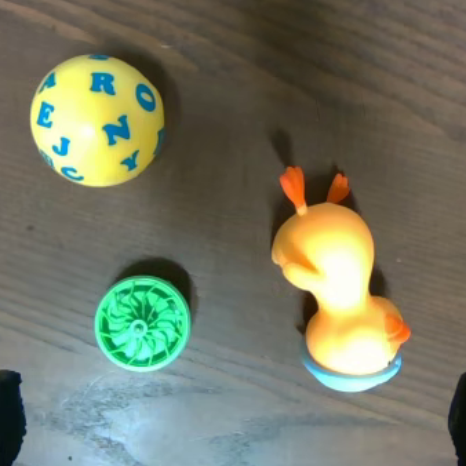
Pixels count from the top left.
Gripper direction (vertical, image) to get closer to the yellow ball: up.
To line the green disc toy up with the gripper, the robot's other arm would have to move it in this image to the right.
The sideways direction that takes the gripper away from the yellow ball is right.
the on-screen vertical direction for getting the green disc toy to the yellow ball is up
